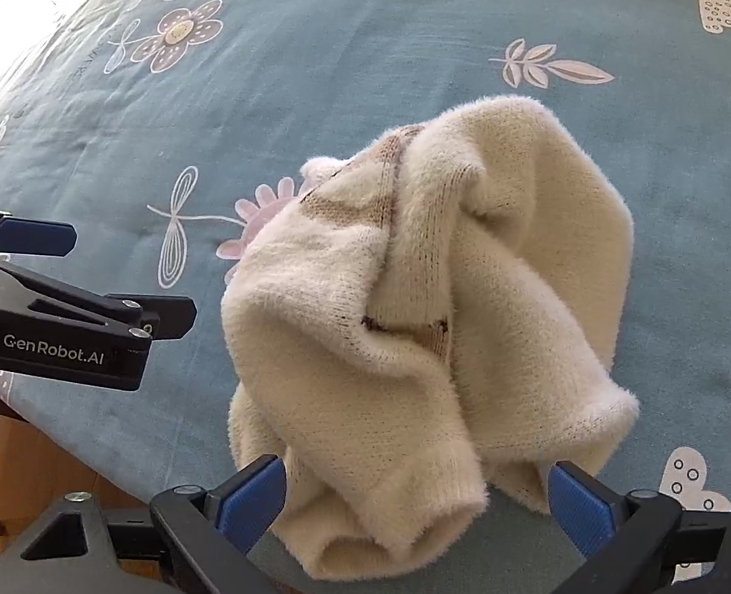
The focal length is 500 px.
Let me know the depth of the point at (521, 191). I need it in m. Leave out the unit.
0.274
Is the point at (591, 446) at a shallower depth than the point at (35, 439)? Yes or no?
yes
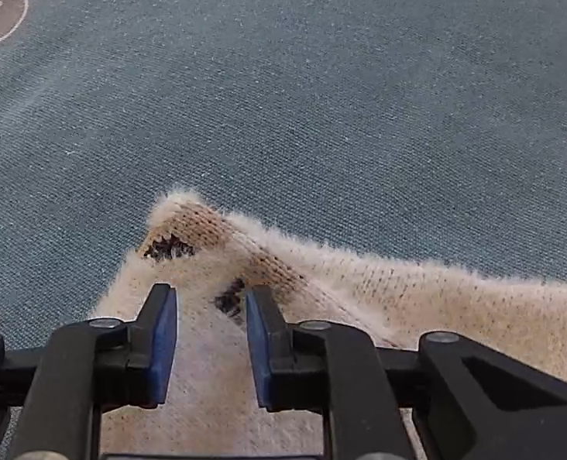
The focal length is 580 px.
Let me know the depth of the point at (115, 73). I need it in m. Leave out the unit.
0.257
Is the point at (149, 245) at a shallower depth than the point at (377, 73)? Yes or no?
yes
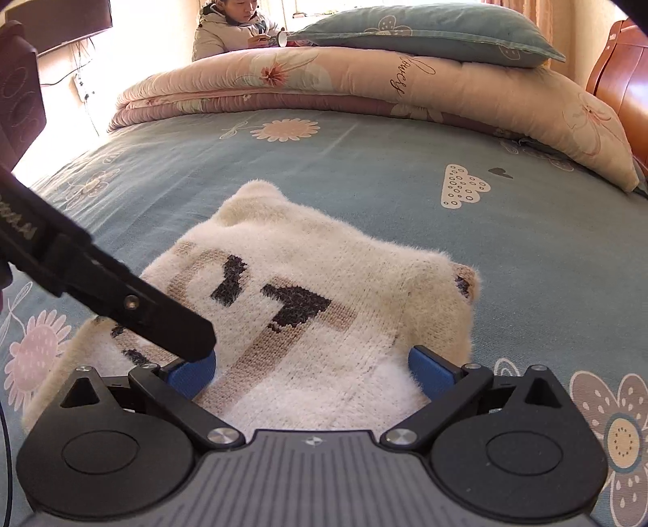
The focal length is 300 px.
Let me know the depth of the point at (343, 42). I need it in m. Leave out the unit.
0.643
Is the point at (445, 112) at a shallower depth than the point at (467, 181)? Yes or no?
no
